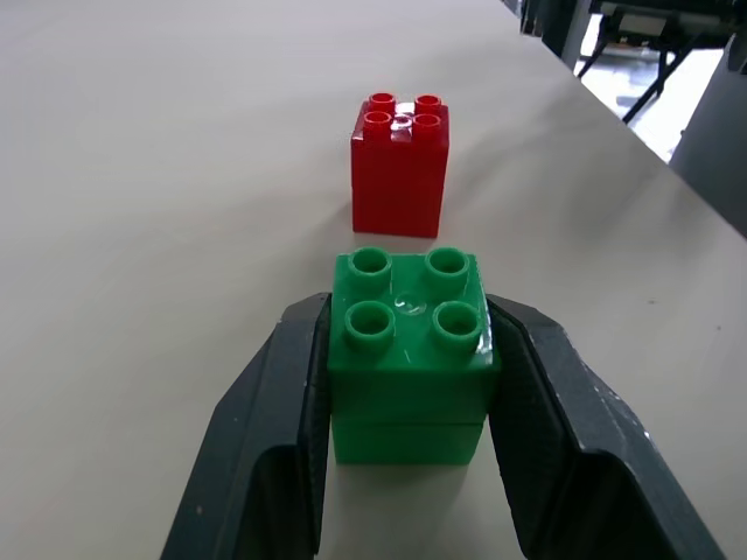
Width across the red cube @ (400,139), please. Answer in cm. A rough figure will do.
That'd be about 3 cm.
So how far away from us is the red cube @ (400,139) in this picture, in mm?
It's 151 mm away.
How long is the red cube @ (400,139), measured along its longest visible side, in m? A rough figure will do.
Around 0.05 m, longest side.
